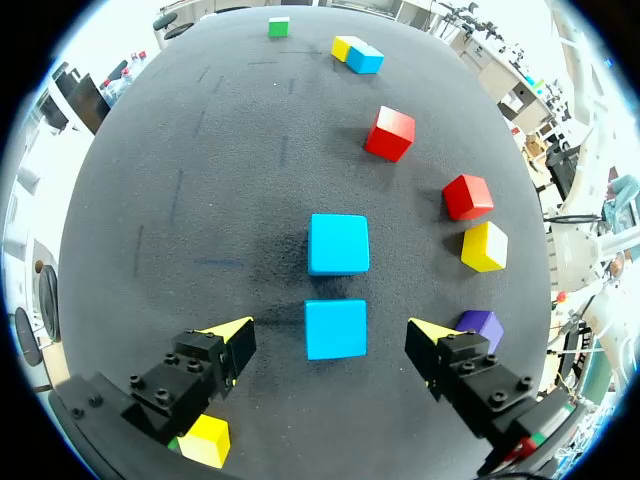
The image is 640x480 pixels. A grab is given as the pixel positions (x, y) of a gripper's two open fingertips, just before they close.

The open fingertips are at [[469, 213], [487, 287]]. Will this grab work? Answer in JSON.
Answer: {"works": false, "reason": "blocked"}

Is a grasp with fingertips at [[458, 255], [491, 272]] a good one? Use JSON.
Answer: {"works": true}

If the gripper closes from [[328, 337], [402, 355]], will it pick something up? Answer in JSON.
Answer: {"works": false, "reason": "finger_hits_object"}

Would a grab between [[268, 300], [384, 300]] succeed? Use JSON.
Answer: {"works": true}

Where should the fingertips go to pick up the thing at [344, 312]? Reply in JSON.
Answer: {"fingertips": [[285, 325], [370, 321]]}

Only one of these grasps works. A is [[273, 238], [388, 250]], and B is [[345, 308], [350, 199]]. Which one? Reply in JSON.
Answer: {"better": "A", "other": "blocked"}

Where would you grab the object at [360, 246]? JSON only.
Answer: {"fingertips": [[290, 248], [373, 250]]}

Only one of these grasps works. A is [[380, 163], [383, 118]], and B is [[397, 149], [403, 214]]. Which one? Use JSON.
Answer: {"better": "A", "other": "finger_hits_object"}

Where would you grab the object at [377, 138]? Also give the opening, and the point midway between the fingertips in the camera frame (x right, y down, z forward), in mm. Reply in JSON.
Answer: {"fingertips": [[356, 127], [413, 152]], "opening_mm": 54, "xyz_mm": [48, -89, 158]}

